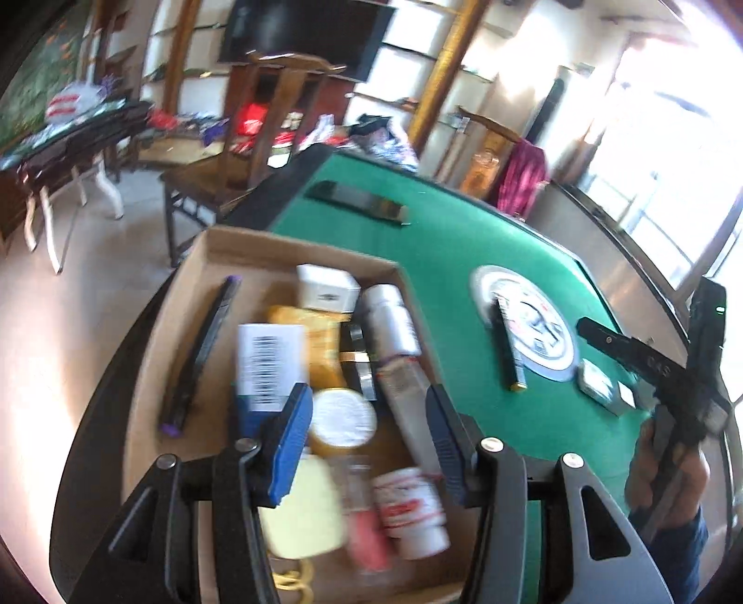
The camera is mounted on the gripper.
Q: Down or up: in the picture, where is the round white lid at (342, 414) compared with the cardboard box at (218, 251)?
A: down
Q: The silver can at (393, 321) is fixed in place; which horizontal direction should the cardboard box at (218, 251) be shifted to reach it?
A: right
Q: In the image, to move the yellow packet at (321, 344) to the flat black slab at (358, 200), is the direction down or up?
A: up
Q: Which is true of the yellow packet at (321, 344) compared with the small packets at (604, 388): it is farther from the camera, or it is closer to the camera?
A: closer
Q: one word, left or right: which side of the yellow packet at (321, 344) is the small packets at (604, 388) on in the picture?
A: right
Q: would the round white lid at (342, 414) travel farther from the camera or closer to it on its way to the small packets at (604, 388)?
A: farther
Q: Which side of the image would the cardboard box at (218, 251) move toward on its way to the flat black slab at (358, 200), the left or the right?
A: right
Q: On screen, is the silver can at (393, 321) positioned down or up compared with the round white lid at (342, 414)?
A: up
